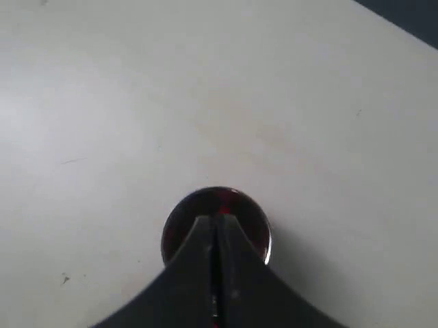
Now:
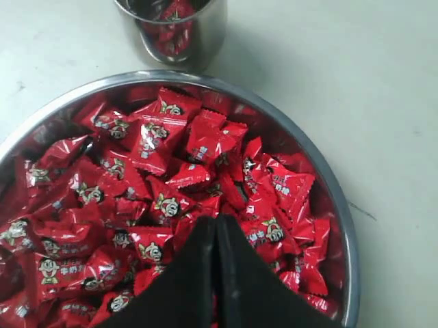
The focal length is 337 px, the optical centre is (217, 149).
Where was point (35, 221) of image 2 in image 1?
out of view
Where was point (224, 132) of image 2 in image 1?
out of view
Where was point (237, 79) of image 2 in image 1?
hidden
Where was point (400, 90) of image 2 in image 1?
out of view
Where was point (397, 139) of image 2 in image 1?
out of view
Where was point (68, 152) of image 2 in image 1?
out of view
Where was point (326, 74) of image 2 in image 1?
[365, 293]
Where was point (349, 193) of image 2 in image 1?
out of view
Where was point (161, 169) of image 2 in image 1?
out of view
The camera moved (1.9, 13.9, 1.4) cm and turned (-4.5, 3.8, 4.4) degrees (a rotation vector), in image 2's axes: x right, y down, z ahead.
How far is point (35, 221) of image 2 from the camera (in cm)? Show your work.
Same point in image 1: out of view, so can't triangulate
Depth by eye ≈ 20.7 cm
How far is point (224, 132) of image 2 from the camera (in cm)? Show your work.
Same point in image 1: out of view, so can't triangulate
Depth by eye ≈ 23.4 cm
